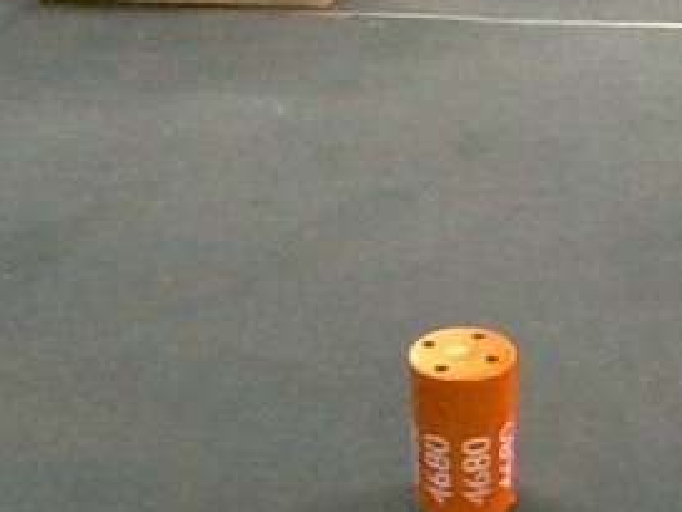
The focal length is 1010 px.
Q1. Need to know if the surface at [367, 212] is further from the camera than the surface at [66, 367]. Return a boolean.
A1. True

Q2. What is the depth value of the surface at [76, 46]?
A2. 137.6 centimeters from the camera.

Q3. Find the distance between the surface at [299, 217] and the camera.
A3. The surface at [299, 217] sits about 79.9 centimeters away.

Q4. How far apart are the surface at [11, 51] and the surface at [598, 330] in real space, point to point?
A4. It comes to 100.0 centimeters.

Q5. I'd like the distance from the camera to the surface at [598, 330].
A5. Looks like 60.4 centimeters.

